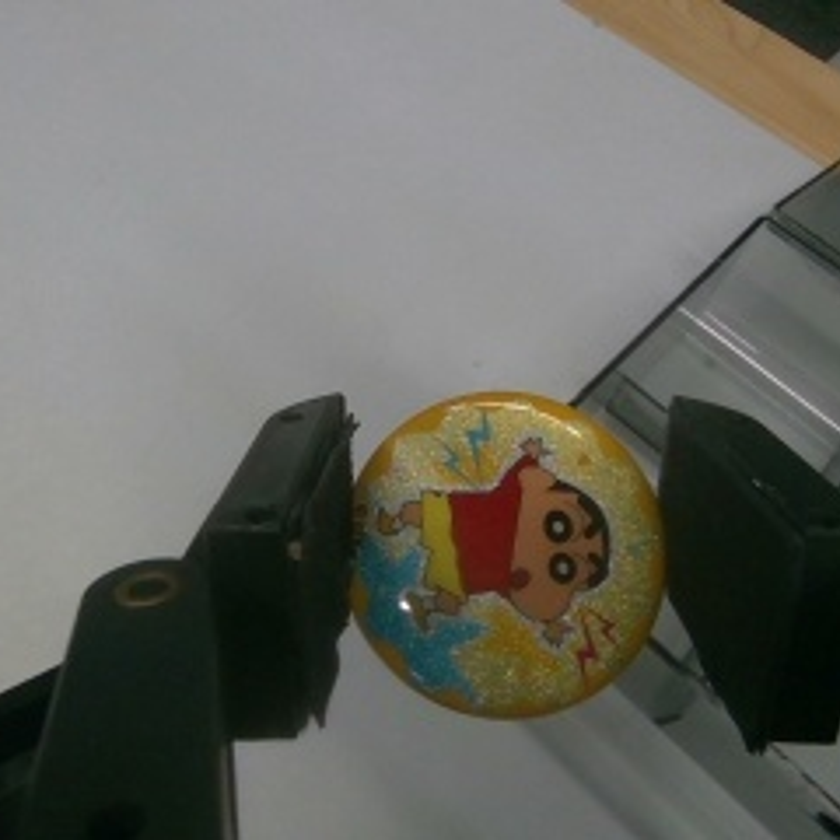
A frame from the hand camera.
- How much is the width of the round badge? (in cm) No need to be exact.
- 4 centimetres
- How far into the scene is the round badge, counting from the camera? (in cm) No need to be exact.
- 9 centimetres
